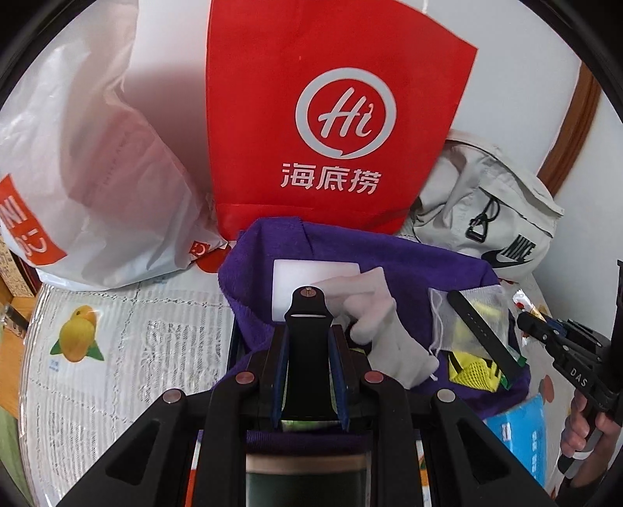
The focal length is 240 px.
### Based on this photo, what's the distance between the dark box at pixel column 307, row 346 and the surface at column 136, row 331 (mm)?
175 millimetres

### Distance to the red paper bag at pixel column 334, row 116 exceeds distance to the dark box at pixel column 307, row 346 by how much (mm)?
46 millimetres

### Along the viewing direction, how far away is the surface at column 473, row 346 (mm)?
199 millimetres

